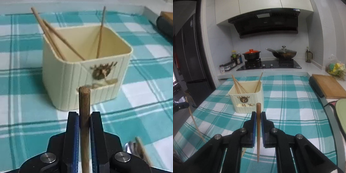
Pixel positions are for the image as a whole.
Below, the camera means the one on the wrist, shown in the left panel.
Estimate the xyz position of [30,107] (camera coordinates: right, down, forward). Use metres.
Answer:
(-0.114, 0.044, 0.400)

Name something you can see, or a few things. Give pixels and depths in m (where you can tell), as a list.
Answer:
- spoon bowl [128,146]
- cream utensil holder [84,72]: 0.354 m

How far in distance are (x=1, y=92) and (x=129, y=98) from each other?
0.291m

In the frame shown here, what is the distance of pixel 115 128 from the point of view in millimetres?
394

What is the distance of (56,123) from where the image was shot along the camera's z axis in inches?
15.10

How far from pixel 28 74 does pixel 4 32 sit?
0.235 metres

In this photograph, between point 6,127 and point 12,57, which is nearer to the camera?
point 6,127

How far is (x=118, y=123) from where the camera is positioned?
0.406 m

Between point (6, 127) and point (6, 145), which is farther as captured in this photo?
point (6, 127)

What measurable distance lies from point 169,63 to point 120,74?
0.286 m

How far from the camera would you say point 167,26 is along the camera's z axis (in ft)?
2.371

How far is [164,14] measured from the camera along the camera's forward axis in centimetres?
74.7

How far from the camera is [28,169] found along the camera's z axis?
0.072 meters

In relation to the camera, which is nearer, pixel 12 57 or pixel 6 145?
pixel 6 145

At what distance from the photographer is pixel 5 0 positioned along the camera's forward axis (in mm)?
677

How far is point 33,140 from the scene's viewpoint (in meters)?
0.345

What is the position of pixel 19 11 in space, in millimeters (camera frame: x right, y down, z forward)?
(-254, -282, 693)

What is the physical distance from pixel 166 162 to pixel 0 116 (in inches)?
13.15
